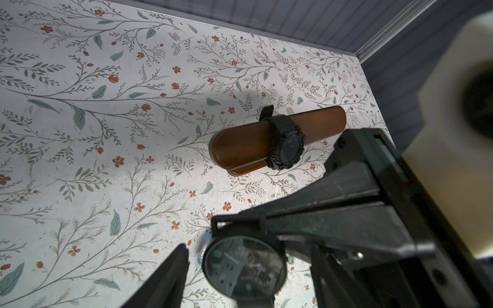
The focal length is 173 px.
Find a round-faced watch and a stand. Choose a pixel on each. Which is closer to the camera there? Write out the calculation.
Round-faced watch: pixel (244, 267), depth: about 8.2 cm
Stand: pixel (239, 145), depth: about 19.8 cm
Depths: 8.2 < 19.8
Closer to the camera: round-faced watch
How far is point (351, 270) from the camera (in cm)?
10.1
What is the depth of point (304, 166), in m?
0.427
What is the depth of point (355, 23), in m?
0.605
